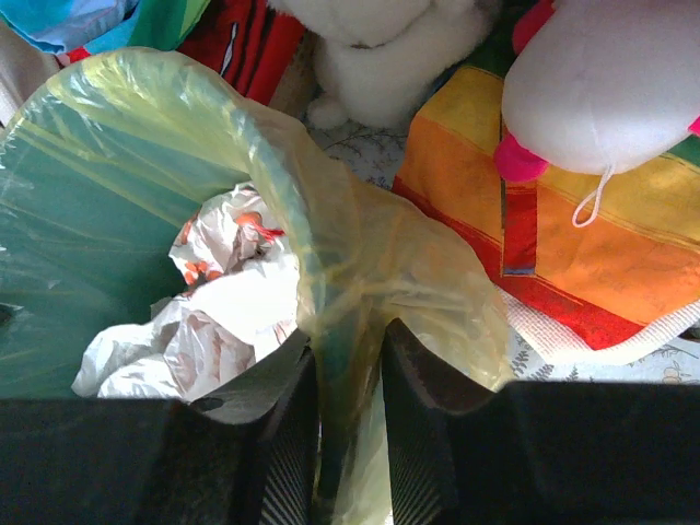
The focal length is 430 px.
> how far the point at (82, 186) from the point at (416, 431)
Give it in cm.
That's roughly 24.4 centimeters.
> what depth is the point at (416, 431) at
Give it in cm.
Approximately 6.8 centimeters.
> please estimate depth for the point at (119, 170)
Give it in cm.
Around 23.0 centimeters.
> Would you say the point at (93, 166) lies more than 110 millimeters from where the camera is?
Yes
